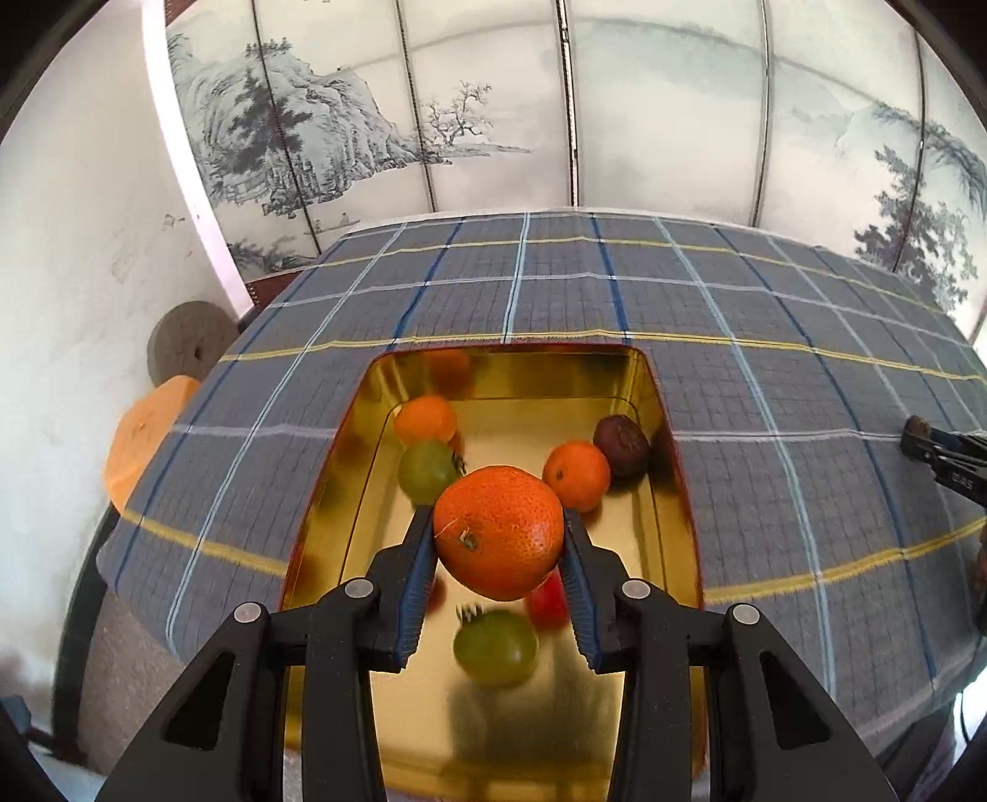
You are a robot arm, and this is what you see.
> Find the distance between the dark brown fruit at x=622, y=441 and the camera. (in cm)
20 cm
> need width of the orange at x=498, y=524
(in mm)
36 mm
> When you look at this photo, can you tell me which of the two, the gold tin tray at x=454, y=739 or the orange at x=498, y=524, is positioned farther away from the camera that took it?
the gold tin tray
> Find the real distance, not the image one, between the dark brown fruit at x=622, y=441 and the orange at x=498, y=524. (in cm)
13 cm
